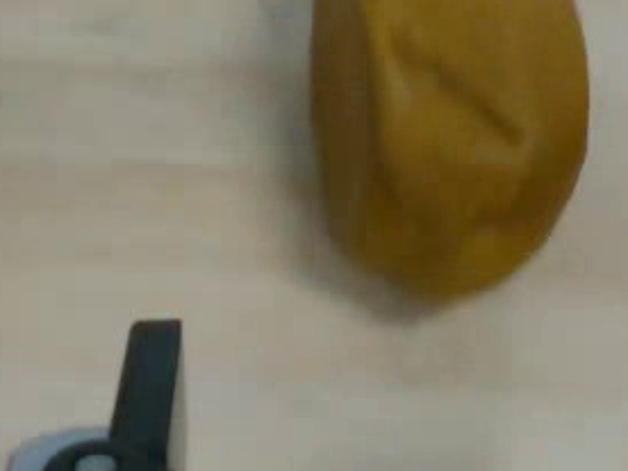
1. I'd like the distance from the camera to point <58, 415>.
Seen from the camera, point <58, 415> lies at a depth of 10.9 inches.
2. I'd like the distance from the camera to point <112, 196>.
Seen from the camera, point <112, 196> lies at a depth of 11.6 inches.
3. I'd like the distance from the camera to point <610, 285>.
Seen from the camera, point <610, 285> lies at a depth of 11.8 inches.
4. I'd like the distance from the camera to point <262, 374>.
Seen from the camera, point <262, 374> lies at a depth of 11.2 inches.
